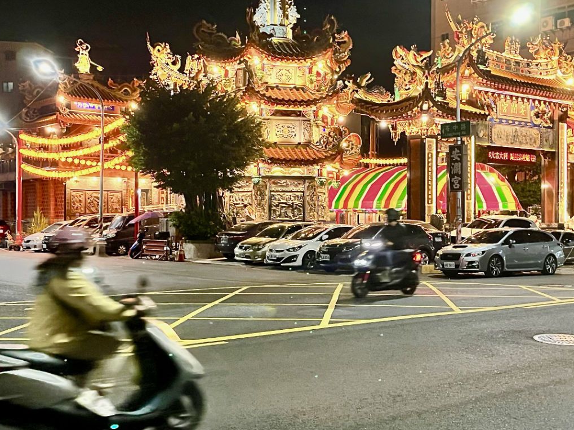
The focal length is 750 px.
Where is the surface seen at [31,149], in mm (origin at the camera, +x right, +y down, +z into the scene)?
(-14943, -3821, 44648)

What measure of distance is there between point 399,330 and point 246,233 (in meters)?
18.1

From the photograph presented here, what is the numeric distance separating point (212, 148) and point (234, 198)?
6329 mm

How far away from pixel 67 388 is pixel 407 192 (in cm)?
2910

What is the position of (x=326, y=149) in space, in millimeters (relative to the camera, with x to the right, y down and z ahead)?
(1940, -3138, 36000)

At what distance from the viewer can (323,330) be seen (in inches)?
425

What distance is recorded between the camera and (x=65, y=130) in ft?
148

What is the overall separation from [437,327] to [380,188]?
89.7 ft

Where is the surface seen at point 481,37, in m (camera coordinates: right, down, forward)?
(7.98, -7.30, 30.30)

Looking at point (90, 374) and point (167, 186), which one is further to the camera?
point (167, 186)

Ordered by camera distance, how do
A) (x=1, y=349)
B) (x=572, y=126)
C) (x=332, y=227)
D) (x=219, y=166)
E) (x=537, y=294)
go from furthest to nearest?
(x=572, y=126), (x=219, y=166), (x=332, y=227), (x=537, y=294), (x=1, y=349)

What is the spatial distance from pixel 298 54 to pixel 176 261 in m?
14.0

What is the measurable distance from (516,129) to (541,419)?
95.8 feet

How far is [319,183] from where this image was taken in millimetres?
36449

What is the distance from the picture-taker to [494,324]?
11285mm

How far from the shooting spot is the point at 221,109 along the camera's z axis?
30.3 meters

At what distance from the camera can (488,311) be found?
12.8m

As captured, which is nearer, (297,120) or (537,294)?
(537,294)

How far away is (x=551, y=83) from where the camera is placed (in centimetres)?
3430

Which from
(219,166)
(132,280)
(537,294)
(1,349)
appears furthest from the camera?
(219,166)

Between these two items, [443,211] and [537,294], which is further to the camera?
[443,211]

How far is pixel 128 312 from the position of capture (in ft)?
19.0

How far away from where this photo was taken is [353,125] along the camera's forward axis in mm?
60734
